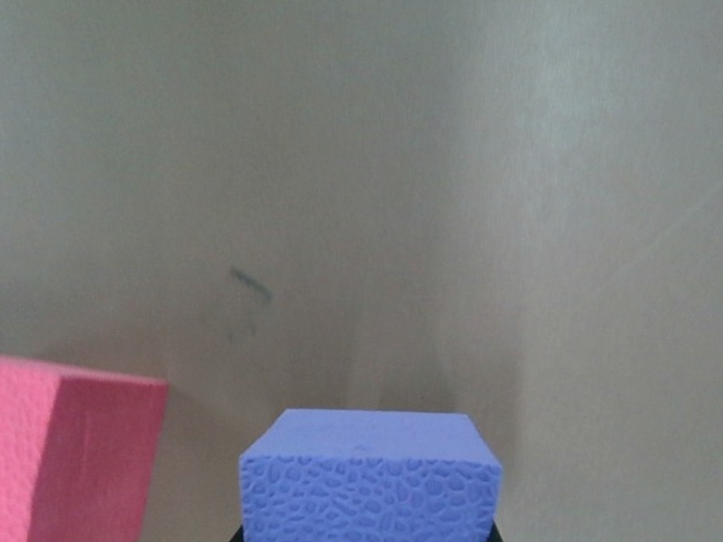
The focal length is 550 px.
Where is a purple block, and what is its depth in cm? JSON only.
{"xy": [369, 507], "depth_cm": 12.6}
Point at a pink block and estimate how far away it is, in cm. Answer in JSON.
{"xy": [52, 441], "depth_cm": 14.8}
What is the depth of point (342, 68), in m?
0.215
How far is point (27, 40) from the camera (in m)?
0.221
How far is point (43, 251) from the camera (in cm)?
21.2
